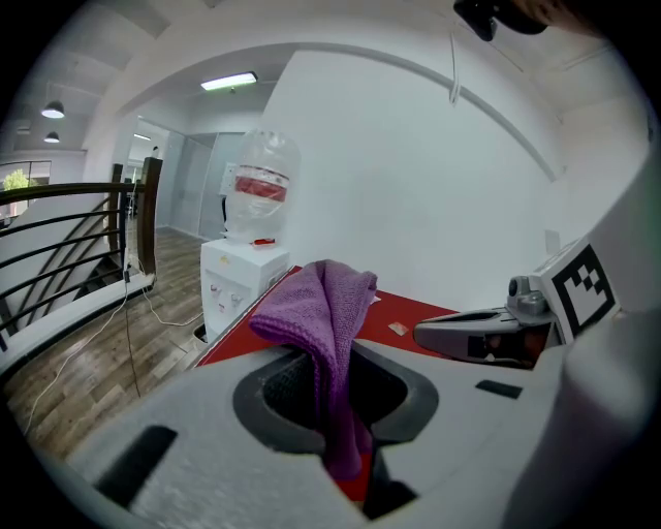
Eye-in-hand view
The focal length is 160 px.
Comparing the point at (x=227, y=355) and the cloth at (x=333, y=311), the smaller distance from the camera belongs to the cloth at (x=333, y=311).
Comparing the point at (x=295, y=165) and the point at (x=360, y=240), the smaller distance from the camera belongs to the point at (x=295, y=165).
The segment joining the cloth at (x=333, y=311) and the point at (x=227, y=355) has a length of 29.5 cm.
The camera depth at the point at (x=320, y=131) is 65.9 cm.
The distance between the camera and the point at (x=459, y=211) comes out to 69.2 cm.
The distance between the camera and the point at (x=455, y=172) comes out to 64.2 cm.
The distance between the lens and the point at (x=427, y=246) is 75.6 cm.
